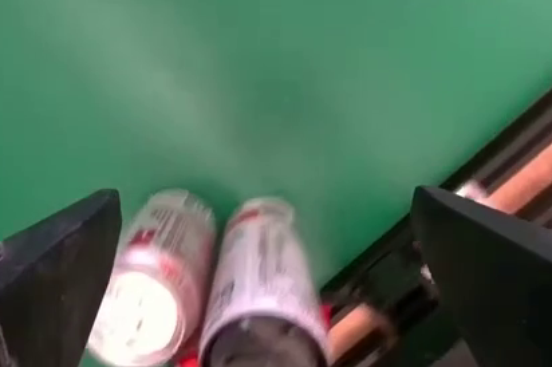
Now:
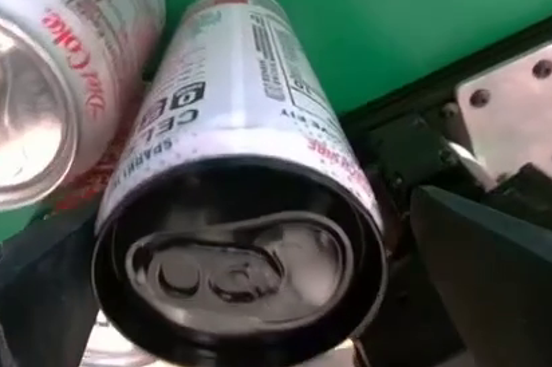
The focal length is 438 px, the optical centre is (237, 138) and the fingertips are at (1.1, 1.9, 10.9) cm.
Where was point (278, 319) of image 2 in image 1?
out of view
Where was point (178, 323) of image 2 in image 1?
out of view
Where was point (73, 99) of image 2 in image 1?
[179, 301]
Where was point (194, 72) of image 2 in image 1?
[230, 275]
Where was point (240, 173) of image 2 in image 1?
[254, 319]
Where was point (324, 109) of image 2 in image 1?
[294, 279]
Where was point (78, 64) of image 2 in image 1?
[178, 283]
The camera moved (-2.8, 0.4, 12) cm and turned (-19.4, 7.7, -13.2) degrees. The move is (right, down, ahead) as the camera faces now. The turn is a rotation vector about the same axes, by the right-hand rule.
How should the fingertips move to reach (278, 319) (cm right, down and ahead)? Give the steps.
Same point in image 1: out of view, so can't triangulate
Depth by eye ~ 9.2 cm
Right of the camera = (x - centre x) * depth / focal length = (278 - 237) * 9.2 / 438 = 0.9 cm
Down from the camera = (y - centre y) * depth / focal length = (319 - 138) * 9.2 / 438 = 3.8 cm
Offset = (right, down, depth) - fingertips = (0.9, 3.8, 9.2) - (1.1, 1.9, 10.9) = (-0.2, 1.9, -1.7) cm
Between the fingers? maybe
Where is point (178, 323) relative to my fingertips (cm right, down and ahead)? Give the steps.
Same point in image 1: out of view, so can't triangulate
Depth by eye ~ 9.3 cm
Right of the camera = (x - centre x) * depth / focal length = (178 - 237) * 9.3 / 438 = -1.3 cm
Down from the camera = (y - centre y) * depth / focal length = (323 - 138) * 9.3 / 438 = 3.9 cm
Offset = (right, down, depth) - fingertips = (-1.3, 3.9, 9.3) - (1.1, 1.9, 10.9) = (-2.4, 2.0, -1.6) cm
Between the fingers? maybe
